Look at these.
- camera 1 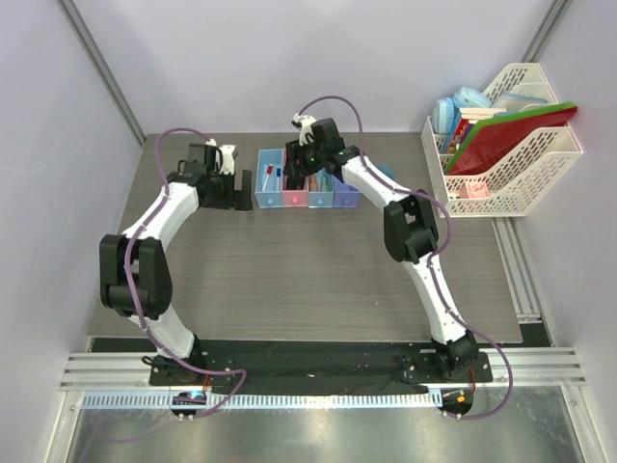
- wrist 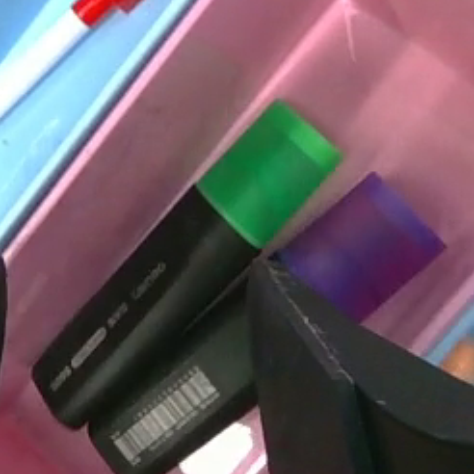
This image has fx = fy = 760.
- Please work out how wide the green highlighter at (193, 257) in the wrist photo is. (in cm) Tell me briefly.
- Approximately 2.5 centimeters.
